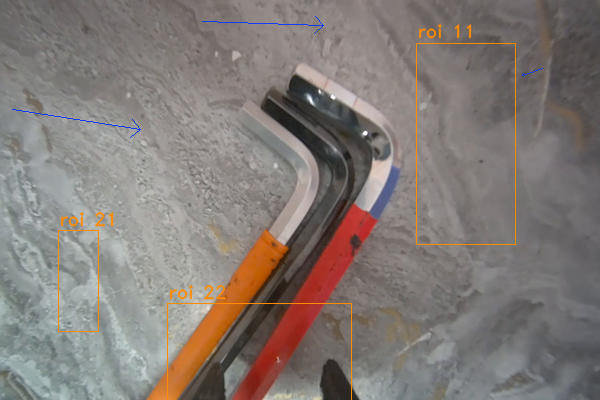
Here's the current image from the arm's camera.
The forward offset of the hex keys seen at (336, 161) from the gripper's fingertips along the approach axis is 35 mm.
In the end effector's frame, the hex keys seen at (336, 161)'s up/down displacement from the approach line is 65 mm up.
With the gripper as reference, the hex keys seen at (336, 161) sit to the right.
